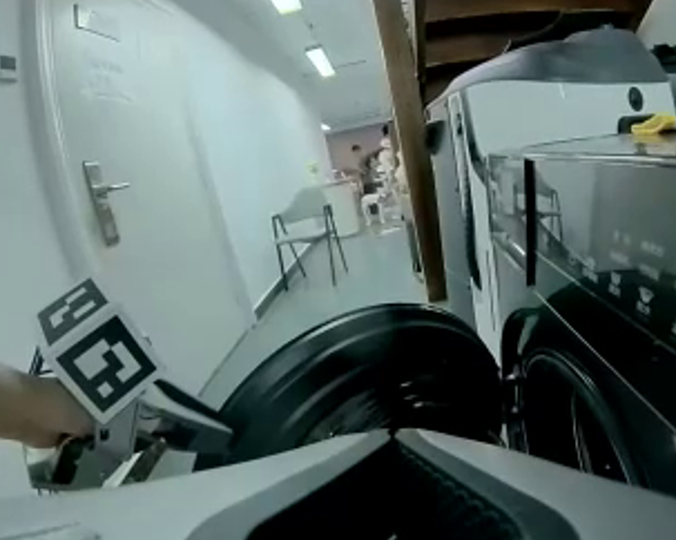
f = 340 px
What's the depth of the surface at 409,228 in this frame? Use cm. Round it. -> Estimated at 201 centimeters.
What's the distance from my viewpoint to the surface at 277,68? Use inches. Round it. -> Roughly 137 inches.
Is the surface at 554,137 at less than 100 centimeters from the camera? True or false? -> true
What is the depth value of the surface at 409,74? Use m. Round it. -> It's 1.49 meters away.
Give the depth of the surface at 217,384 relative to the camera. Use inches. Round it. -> Close to 68 inches.
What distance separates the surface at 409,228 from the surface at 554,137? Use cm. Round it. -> That's roughly 146 centimeters.
